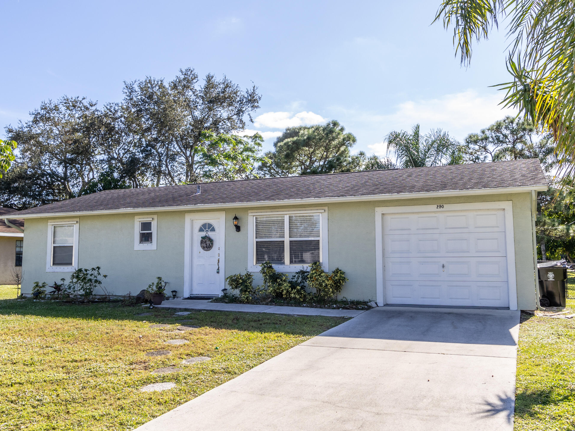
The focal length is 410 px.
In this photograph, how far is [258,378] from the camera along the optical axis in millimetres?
4501

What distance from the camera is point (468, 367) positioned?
481 centimetres

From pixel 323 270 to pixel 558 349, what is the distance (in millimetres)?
5279

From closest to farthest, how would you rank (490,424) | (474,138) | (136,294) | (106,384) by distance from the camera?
(490,424) → (106,384) → (136,294) → (474,138)

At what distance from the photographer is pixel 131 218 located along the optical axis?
1223cm

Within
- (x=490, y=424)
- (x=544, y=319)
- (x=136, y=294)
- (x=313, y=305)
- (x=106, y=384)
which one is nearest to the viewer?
(x=490, y=424)

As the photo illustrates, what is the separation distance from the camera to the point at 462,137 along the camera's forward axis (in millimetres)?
26256

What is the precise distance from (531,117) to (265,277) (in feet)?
22.1

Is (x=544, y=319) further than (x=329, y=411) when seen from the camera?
Yes

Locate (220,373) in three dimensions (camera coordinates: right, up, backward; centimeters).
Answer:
(-76, -178, -468)

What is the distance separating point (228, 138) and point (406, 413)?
24604 mm

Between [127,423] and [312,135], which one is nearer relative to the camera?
[127,423]

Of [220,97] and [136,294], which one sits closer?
[136,294]

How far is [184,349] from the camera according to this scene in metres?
5.74

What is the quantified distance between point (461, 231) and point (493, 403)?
589 cm

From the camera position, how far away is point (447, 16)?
18.8ft

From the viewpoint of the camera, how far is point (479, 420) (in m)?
3.37

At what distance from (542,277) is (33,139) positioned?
96.8 ft

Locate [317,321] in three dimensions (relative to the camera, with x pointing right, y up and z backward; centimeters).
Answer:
(56, -200, -782)

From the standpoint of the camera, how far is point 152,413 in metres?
3.53

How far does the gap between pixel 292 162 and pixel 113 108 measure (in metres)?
13.2

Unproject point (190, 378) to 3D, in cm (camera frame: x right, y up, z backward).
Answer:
(-106, -177, -449)

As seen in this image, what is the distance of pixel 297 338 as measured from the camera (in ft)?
21.1
